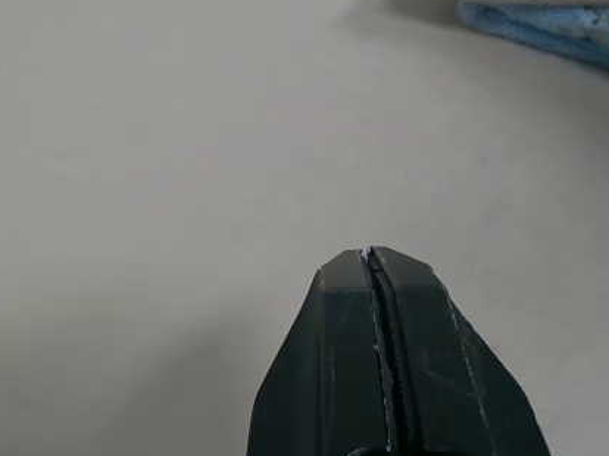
which one is more distant point (472, 41) or point (439, 243)
Answer:
point (472, 41)
Could you estimate how far point (480, 158) is from the camera? Measure in millimeters.
Answer:
239
What's the depth of point (372, 162) in this frame? Measure in millimeters.
Answer:
226
From where this photo was taken, how far away is point (486, 244)? Measure in millimeters.
Answer:
197
What depth would a depth sensor at the camera report for point (511, 153)? Measure in millimeters.
Answer:
246
In the actual world, point (439, 243) is how far from point (480, 158)? Measure in millimeters.
Answer:
62
